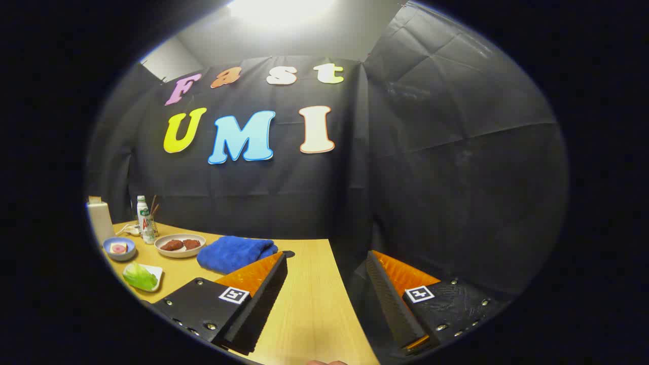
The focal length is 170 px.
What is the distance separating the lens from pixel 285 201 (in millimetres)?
582

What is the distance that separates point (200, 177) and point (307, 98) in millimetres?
559

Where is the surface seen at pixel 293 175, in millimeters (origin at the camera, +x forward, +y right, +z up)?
(581, -127, 57)

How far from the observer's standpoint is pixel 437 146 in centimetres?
44.0

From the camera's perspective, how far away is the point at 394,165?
21.62 inches

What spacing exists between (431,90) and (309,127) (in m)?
0.470

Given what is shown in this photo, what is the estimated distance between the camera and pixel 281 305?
7.91 inches

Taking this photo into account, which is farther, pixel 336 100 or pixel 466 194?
pixel 336 100

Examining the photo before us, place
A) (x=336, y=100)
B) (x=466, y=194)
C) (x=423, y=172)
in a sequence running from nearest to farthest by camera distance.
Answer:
(x=466, y=194) → (x=423, y=172) → (x=336, y=100)

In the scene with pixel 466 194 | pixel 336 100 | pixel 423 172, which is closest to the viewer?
pixel 466 194

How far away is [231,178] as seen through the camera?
1.789 ft

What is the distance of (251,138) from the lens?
1.772ft

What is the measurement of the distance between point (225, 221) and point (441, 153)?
823 millimetres

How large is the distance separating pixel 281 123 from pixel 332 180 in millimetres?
311

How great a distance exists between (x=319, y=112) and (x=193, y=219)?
0.728m

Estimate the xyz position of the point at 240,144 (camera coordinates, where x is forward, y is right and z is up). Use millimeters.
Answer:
(535, -331, 189)

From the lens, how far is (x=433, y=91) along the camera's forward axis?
375mm

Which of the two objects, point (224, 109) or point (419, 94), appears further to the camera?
point (224, 109)

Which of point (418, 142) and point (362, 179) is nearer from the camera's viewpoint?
point (418, 142)

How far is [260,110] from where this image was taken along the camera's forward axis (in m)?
0.539

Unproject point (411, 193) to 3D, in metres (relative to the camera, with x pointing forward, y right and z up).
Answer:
(0.505, 0.274, -0.019)

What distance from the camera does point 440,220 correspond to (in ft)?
1.407

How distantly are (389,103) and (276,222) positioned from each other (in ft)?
2.113
